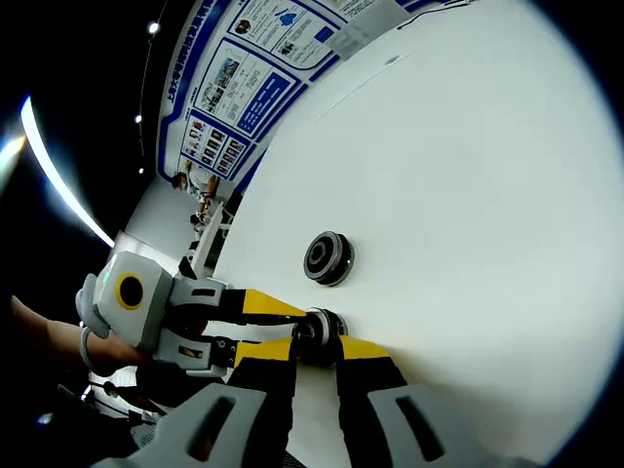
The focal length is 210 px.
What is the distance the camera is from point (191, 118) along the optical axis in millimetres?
2170

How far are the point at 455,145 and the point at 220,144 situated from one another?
3253mm

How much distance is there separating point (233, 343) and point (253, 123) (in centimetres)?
276.3

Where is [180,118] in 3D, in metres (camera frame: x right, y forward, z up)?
(-1.987, 2.155, 1.806)

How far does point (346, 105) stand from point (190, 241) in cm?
424.2

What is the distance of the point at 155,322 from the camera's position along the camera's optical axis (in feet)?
0.387

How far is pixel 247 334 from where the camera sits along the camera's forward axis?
25.0 centimetres

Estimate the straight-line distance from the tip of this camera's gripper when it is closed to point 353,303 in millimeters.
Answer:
32

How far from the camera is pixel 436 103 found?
5.87 inches

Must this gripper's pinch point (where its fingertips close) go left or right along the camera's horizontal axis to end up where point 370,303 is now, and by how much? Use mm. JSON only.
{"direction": "right", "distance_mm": 32}

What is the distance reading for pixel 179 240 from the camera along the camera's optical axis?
3.591 metres

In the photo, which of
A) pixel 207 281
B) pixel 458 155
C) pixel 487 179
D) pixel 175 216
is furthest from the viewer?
pixel 175 216

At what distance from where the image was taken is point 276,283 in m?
0.245

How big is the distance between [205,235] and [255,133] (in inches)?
59.33

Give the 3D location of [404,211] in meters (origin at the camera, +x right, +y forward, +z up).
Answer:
(0.064, 0.140, 0.022)

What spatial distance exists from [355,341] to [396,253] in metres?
0.065

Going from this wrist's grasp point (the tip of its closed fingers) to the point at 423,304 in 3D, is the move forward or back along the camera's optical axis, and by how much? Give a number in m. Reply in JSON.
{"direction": "back", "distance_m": 0.026}

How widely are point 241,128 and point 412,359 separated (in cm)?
294.8

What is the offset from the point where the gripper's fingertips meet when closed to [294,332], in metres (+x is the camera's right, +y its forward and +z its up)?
(-0.019, 0.016, -0.006)

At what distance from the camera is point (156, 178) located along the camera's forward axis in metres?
3.443

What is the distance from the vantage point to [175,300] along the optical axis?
0.142 meters

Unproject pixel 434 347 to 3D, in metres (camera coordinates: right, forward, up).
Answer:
(0.060, 0.083, -0.054)

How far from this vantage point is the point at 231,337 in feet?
0.958

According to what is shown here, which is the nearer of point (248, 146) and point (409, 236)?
point (409, 236)

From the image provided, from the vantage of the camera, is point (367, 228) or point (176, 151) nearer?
point (367, 228)

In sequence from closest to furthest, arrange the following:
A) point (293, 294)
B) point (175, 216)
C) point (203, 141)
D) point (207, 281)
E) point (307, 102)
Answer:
point (207, 281)
point (293, 294)
point (307, 102)
point (203, 141)
point (175, 216)

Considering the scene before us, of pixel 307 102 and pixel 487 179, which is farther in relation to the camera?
pixel 307 102
